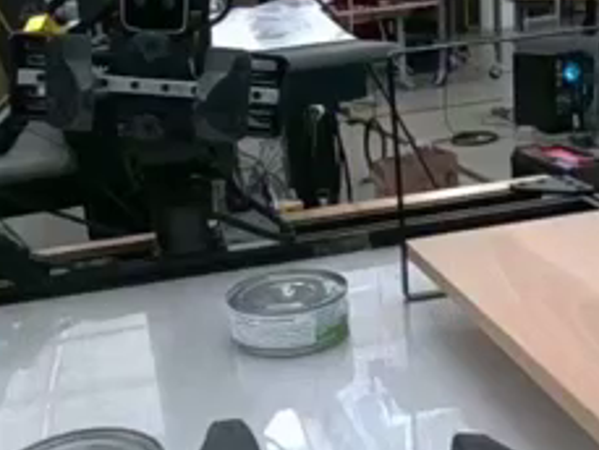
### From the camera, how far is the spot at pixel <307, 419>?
~44.2 centimetres.

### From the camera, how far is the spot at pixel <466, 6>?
~369.7 centimetres.

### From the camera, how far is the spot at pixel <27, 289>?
~69.2 centimetres.

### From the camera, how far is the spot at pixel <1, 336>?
~58.5 centimetres.

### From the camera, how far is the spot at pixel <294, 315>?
~52.9 centimetres.

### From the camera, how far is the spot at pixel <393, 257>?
~67.2 centimetres.

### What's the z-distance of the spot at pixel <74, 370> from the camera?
~52.3 centimetres.

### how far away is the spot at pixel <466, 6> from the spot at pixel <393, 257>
~322.8 centimetres.

